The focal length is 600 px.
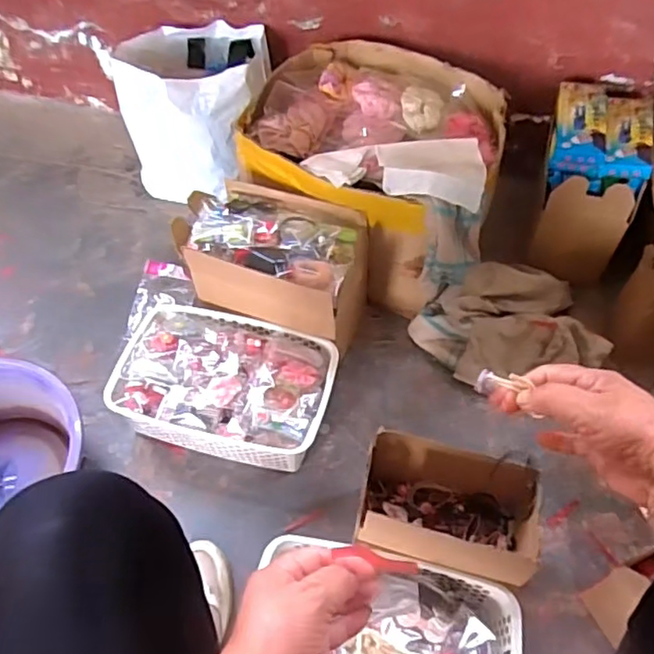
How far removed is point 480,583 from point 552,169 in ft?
2.025

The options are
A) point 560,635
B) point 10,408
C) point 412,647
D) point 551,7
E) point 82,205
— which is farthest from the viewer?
point 82,205

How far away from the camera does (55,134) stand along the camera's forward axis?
128.5cm

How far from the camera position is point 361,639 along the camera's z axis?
2.151 ft

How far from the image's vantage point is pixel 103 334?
1004 millimetres

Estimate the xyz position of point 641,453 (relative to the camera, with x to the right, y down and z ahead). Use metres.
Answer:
(0.190, 0.077, 0.365)

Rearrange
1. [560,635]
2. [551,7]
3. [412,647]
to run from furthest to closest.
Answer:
1. [551,7]
2. [560,635]
3. [412,647]

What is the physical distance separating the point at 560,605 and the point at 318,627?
0.562 m

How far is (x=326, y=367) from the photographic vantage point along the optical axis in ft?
2.874

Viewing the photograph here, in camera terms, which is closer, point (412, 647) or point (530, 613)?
point (412, 647)

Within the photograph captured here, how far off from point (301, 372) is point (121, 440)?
0.964ft

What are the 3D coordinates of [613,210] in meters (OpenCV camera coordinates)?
(0.448, -0.182, 0.946)

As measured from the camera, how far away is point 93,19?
3.848 feet

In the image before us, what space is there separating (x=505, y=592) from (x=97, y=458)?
58.4 cm

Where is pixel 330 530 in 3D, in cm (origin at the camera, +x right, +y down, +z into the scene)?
(0.5, 26.5, 78.6)

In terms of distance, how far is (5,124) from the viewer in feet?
4.313

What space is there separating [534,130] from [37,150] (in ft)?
3.291

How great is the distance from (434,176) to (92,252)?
2.148 ft

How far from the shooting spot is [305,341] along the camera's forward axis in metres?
0.900

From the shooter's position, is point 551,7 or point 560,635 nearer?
point 560,635

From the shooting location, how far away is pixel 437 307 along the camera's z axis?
3.244 ft

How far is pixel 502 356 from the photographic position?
93.5cm

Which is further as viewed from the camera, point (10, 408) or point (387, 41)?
point (387, 41)
